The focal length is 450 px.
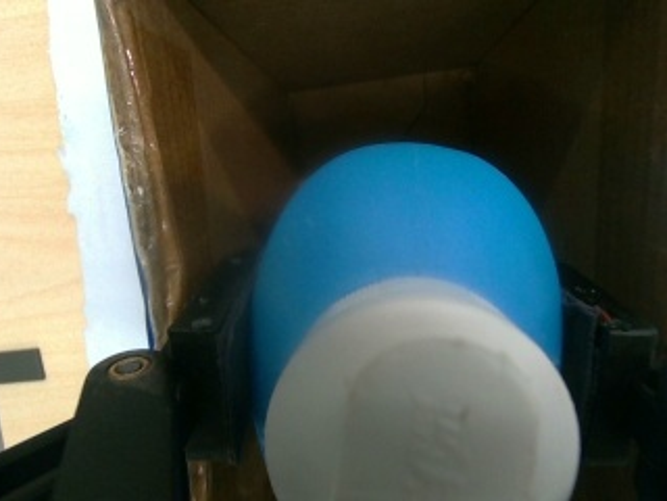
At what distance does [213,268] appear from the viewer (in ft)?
0.292

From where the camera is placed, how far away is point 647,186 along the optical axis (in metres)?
0.084

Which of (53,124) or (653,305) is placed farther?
(53,124)

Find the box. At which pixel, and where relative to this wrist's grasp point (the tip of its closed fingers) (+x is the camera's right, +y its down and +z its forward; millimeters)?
(215, 157), offset (-42, -31, 1)

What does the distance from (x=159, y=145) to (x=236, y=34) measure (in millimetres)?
64

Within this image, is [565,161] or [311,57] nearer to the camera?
[565,161]

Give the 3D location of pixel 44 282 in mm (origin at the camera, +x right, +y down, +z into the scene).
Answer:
(-178, 20, 282)

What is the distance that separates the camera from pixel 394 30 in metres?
0.149

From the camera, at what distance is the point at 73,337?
0.286 metres

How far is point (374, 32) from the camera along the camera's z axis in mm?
148

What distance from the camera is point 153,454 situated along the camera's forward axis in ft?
0.180

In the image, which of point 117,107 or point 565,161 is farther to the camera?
point 565,161

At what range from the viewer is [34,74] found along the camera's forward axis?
0.865ft

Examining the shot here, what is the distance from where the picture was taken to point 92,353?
26.9 centimetres

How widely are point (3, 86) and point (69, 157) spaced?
0.066 m

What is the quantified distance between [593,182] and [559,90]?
0.033 metres

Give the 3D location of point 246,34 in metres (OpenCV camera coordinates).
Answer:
(-0.025, -0.062, 0.129)
